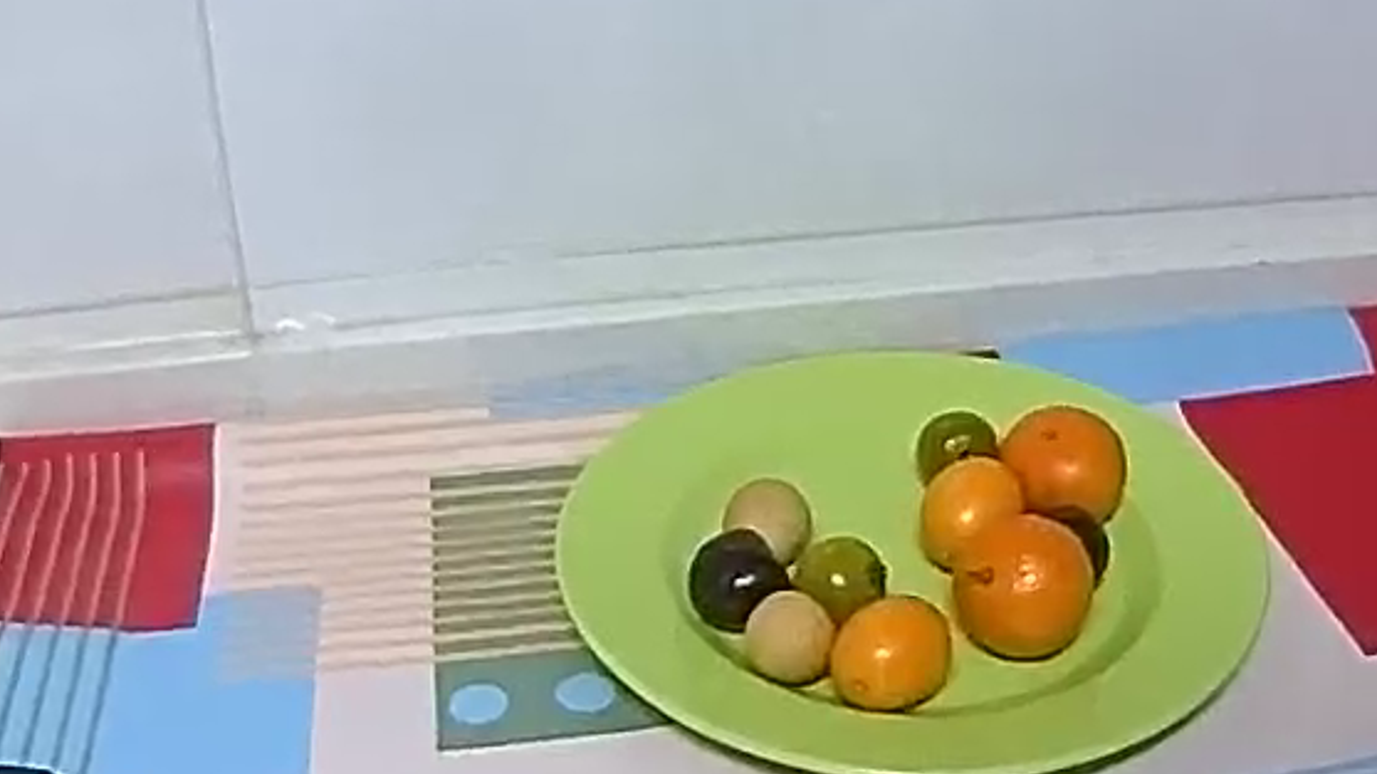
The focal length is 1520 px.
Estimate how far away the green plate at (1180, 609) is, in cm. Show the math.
Real size ≈ 21.7 cm
Edges: (557, 571), (1269, 571)
Apparent size = 1269 - 557 = 712 px
Depth = focal length * real size / apparent size = 1520 * 21.7 / 712 = 46.3 cm
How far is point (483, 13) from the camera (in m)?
0.498
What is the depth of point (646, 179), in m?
0.538
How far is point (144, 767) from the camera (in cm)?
39.9
